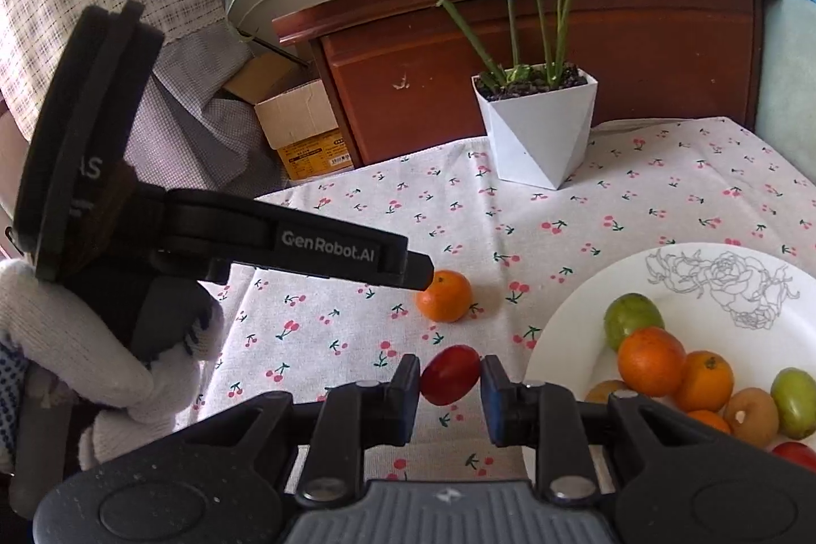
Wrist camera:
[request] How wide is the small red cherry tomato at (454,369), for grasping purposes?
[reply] 17 mm
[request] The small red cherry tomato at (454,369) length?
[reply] 24 mm
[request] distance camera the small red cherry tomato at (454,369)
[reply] 139 mm
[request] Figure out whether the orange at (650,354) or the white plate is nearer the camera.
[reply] the orange
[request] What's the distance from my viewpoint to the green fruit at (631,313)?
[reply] 188 mm
